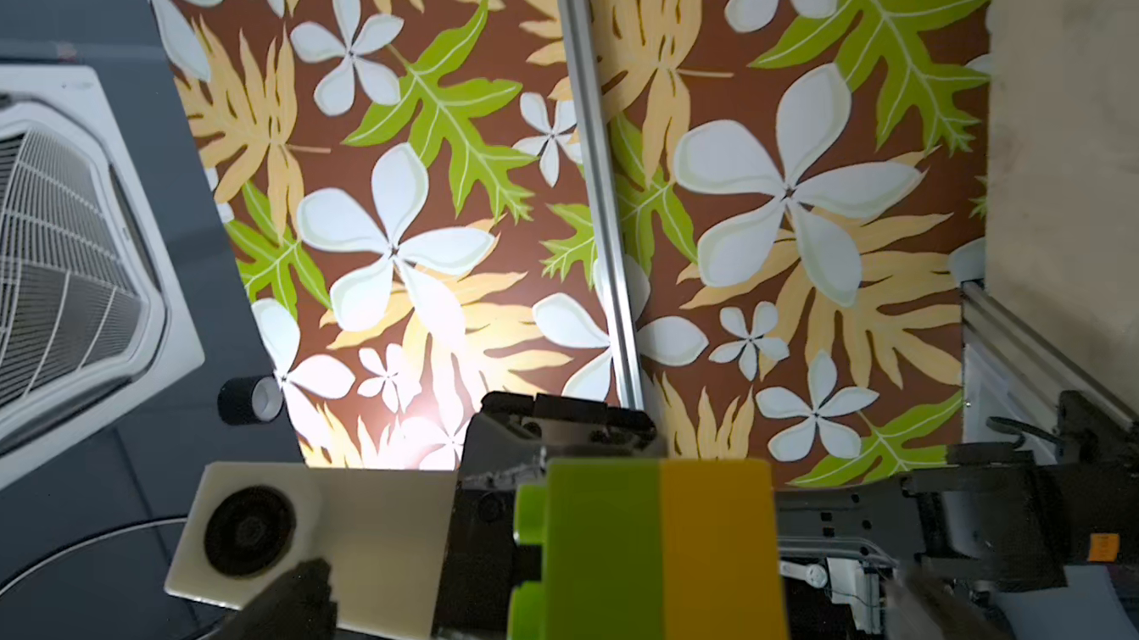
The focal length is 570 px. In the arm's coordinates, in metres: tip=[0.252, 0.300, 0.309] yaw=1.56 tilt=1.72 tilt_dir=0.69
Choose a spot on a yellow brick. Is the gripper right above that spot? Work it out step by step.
Yellow brick: pixel (723, 575)
Spot straight below the gripper: (603, 598)
Gap right in the picture ≈ 0.001 m
Gap up in the picture ≈ -0.004 m
Picture right, in the arm's axes = (cos(yaw), sin(yaw)) = (cos(1.56), sin(1.56)) = (0.011, 1.000)
Picture up, in the arm's axes = (-sin(yaw), cos(yaw)) = (-1.000, 0.011)
Move = gap right * picture right + gap up * picture up = 0.001 * (0.011, 1.000) + (-0.004) * (-1.000, 0.011) = (0.004, 0.001) m
Target = tip + move = (0.252, 0.300) + (0.004, 0.001) = (0.256, 0.301) m
Distance to move = sqrt(0.004^2 + 0.001^2) = 0.004 m
Lined up (within 0.02 m)? 0.004 < 0.02, so yes
